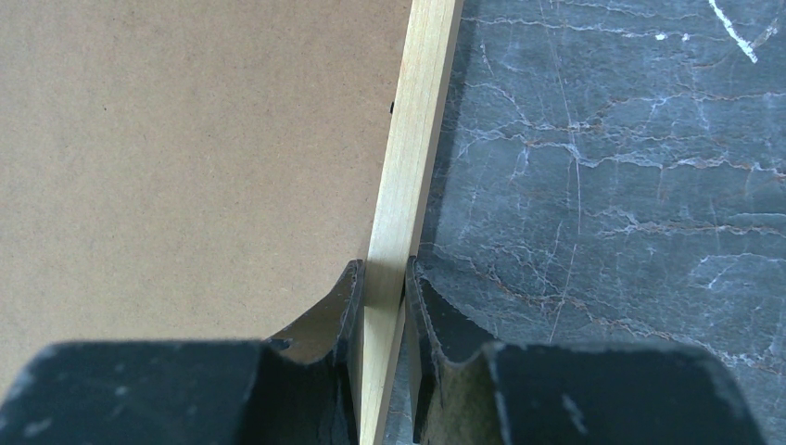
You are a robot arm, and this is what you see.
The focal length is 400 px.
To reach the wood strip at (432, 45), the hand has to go right.
